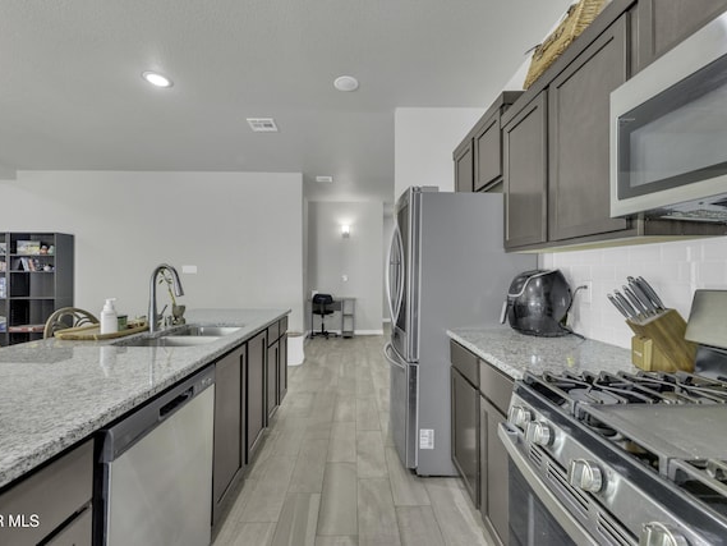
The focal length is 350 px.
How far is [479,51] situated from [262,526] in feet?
9.99

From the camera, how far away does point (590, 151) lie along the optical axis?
1324 millimetres

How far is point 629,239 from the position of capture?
1236mm

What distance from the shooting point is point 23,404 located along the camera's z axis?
0.89m

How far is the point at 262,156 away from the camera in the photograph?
4381mm

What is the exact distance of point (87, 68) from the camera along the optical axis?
2.44 meters

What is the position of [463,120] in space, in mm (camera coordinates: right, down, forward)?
(879, -1346, 3098)

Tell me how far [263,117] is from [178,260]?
2.88m

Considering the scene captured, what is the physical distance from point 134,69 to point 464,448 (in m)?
3.28

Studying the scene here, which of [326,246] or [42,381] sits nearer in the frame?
[42,381]

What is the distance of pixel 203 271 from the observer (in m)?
5.12

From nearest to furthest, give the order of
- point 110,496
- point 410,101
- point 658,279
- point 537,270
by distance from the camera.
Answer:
1. point 110,496
2. point 658,279
3. point 537,270
4. point 410,101

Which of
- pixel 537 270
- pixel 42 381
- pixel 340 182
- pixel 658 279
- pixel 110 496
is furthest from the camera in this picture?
pixel 340 182

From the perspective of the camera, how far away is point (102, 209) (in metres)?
5.02

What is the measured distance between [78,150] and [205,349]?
4.17 meters

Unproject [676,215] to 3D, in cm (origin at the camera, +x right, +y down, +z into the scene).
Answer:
(92, -17, 104)

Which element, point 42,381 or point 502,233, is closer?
point 42,381

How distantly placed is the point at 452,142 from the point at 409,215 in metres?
1.36

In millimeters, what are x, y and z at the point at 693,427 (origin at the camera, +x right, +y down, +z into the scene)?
(671, 315, 720)

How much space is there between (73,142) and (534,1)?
464 cm

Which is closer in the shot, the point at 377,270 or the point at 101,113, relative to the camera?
the point at 101,113

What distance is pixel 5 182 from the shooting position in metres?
4.98

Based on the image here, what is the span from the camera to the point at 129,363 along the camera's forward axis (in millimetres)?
1317
